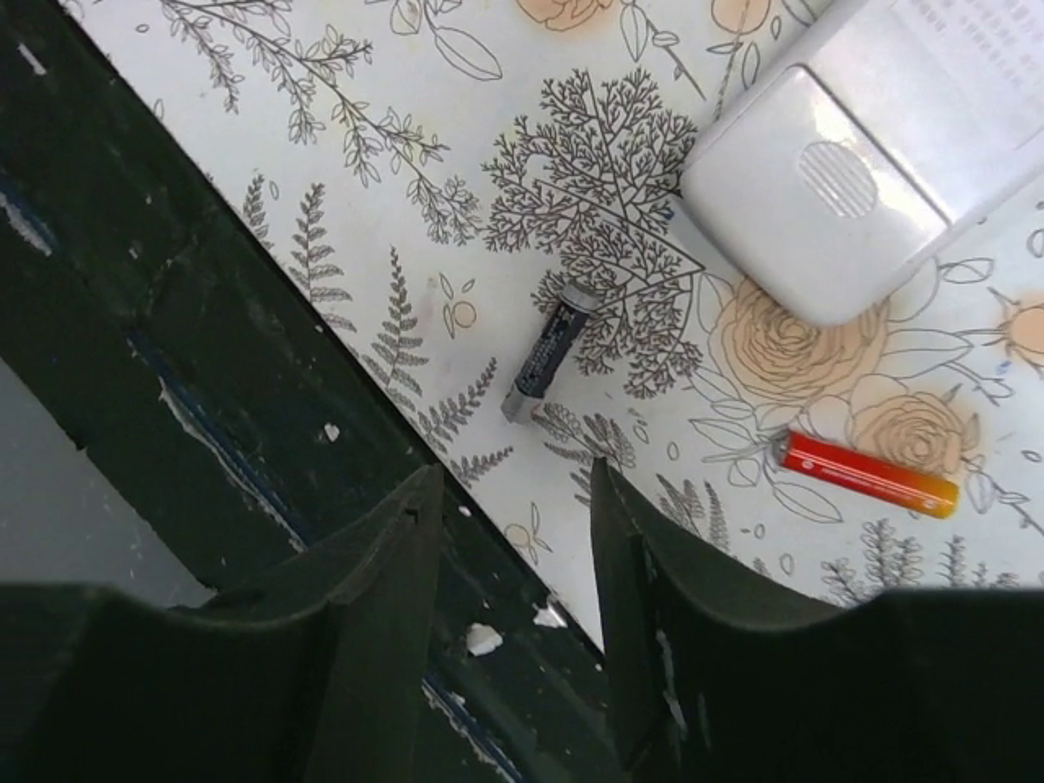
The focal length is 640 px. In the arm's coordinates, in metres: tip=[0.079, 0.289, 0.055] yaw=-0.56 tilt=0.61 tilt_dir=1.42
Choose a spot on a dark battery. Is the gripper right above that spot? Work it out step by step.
Dark battery: at (578, 300)
Going straight down, the gripper lands at: (558, 418)
Gap right in the image ≈ 0.007 m
Gap up in the image ≈ 0.036 m
Image right, in the arm's axes = (cos(yaw), sin(yaw)) = (cos(-0.56), sin(-0.56)) = (0.847, -0.531)
Image up, in the arm's axes = (-sin(yaw), cos(yaw)) = (0.531, 0.847)
Move = gap right × image right + gap up × image up = 0.007 × (0.847, -0.531) + 0.036 × (0.531, 0.847) = (0.025, 0.027) m
Goal = tip + move = (0.079, 0.289) + (0.025, 0.027) = (0.104, 0.316) m
Distance to move = √(0.025² + 0.027²) = 0.037 m
Lined up (within 0.02 m)? 0.037 ≥ 0.02, so no
